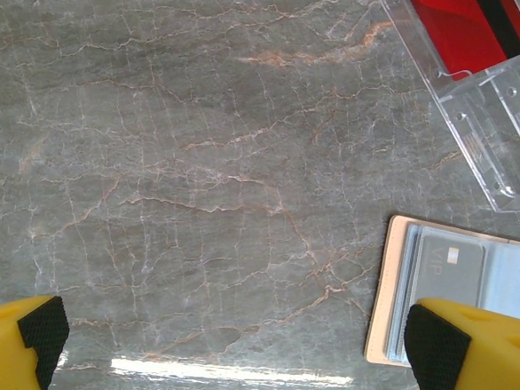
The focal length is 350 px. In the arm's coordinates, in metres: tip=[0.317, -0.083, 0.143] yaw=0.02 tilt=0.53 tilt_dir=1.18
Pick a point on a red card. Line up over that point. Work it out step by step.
Red card: at (450, 11)
Going straight down, the gripper lands at: (191, 245)
Error right in the image ≈ 0.172 m
Error up in the image ≈ 0.154 m
Image right, in the arm's axes = (cos(yaw), sin(yaw)) = (cos(0.02), sin(0.02)) = (1.000, 0.020)
Image up, in the arm's axes = (-sin(yaw), cos(yaw)) = (-0.020, 1.000)
Move = error right · image right + error up · image up = 0.172 · (1.000, 0.020) + 0.154 · (-0.020, 1.000) = (0.169, 0.157) m
New position = tip + move = (0.317, -0.083) + (0.169, 0.157) = (0.486, 0.074) m
Length of the move = √(0.169² + 0.157²) = 0.231 m
Already lined up (within 0.02 m)? 0.231 ≥ 0.02, so no
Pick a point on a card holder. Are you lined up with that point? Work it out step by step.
Card holder: at (381, 307)
Going straight down, the gripper lands at: (191, 245)
Error right in the image ≈ 0.132 m
Error up in the image ≈ -0.049 m
Image right, in the arm's axes = (cos(yaw), sin(yaw)) = (cos(0.02), sin(0.02)) = (1.000, 0.020)
Image up, in the arm's axes = (-sin(yaw), cos(yaw)) = (-0.020, 1.000)
Move = error right · image right + error up · image up = 0.132 · (1.000, 0.020) + (-0.049) · (-0.020, 1.000) = (0.133, -0.046) m
New position = tip + move = (0.317, -0.083) + (0.133, -0.046) = (0.450, -0.129) m
Length of the move = √(0.133² + (-0.046)²) = 0.141 m
Lined up (within 0.02 m)? 0.141 ≥ 0.02, so no
